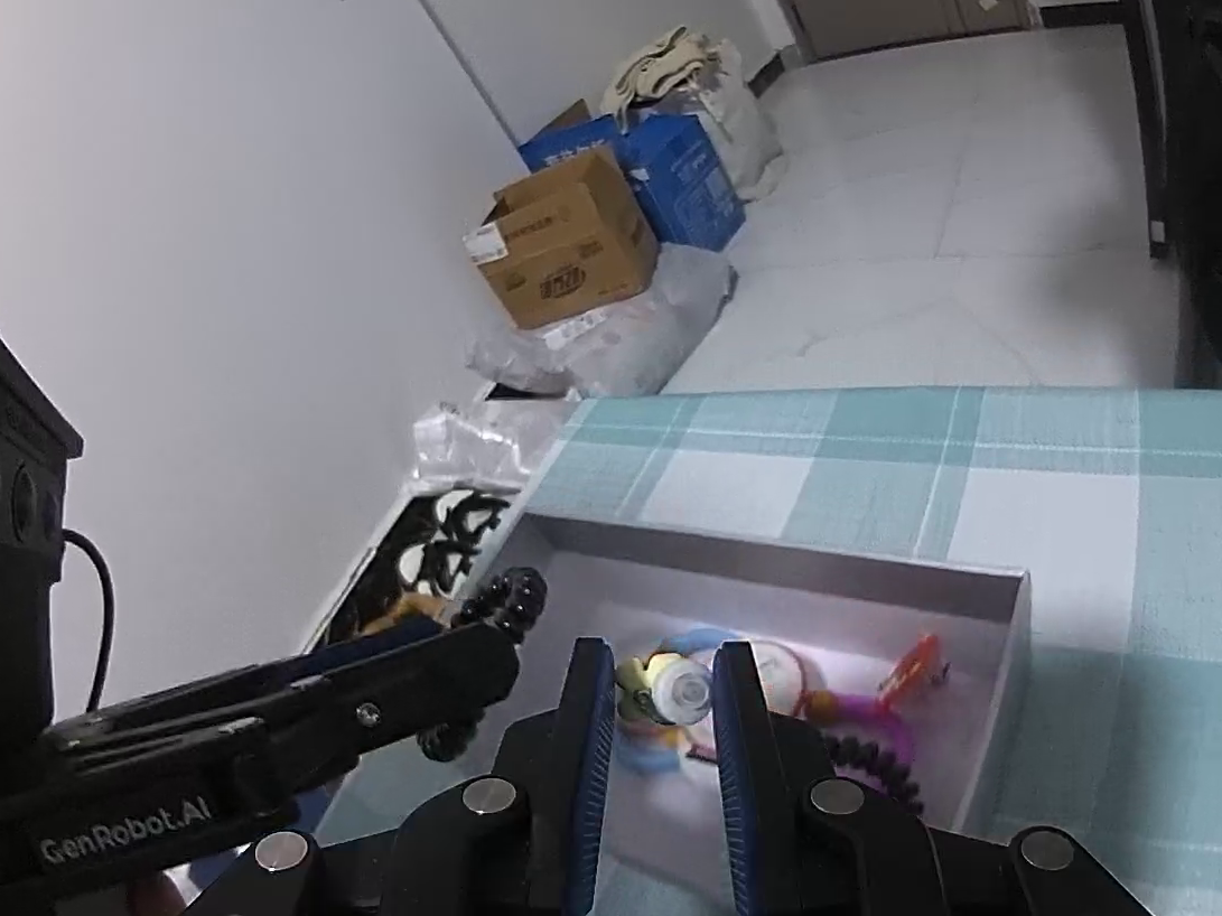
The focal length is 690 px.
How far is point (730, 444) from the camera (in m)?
0.33
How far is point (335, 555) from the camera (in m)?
1.04
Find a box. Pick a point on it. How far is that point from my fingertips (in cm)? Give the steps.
Where the fingertips would meet: pixel (670, 671), depth ≈ 12.9 cm
Box: pixel (565, 242), depth ≈ 108.9 cm
Forward = object depth − fingertip depth = 108.9 − 12.9 = 96.0 cm
Right of the fingertips ≈ -16.6 cm
Down from the fingertips ≈ -43.2 cm
Total distance = √(forward² + right² + down²) = √(96.0² + (-16.6)² + (-43.2)²) = 106.6 cm
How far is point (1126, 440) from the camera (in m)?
0.23
